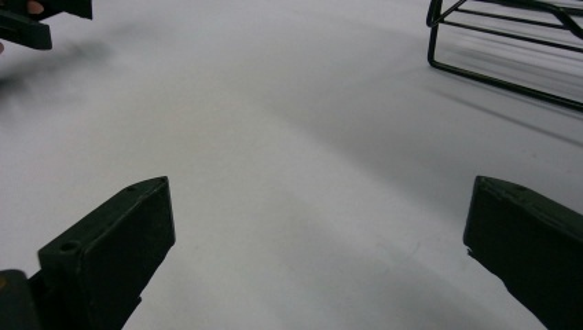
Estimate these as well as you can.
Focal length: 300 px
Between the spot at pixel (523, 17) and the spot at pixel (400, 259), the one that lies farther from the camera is the spot at pixel (523, 17).
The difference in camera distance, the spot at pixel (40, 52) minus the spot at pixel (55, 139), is 14 centimetres.
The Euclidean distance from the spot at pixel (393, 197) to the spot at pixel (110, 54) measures 35 centimetres.
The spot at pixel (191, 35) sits 33 centimetres from the camera.
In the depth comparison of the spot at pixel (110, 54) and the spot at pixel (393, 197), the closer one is the spot at pixel (393, 197).
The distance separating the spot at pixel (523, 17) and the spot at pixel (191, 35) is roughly 31 centimetres.
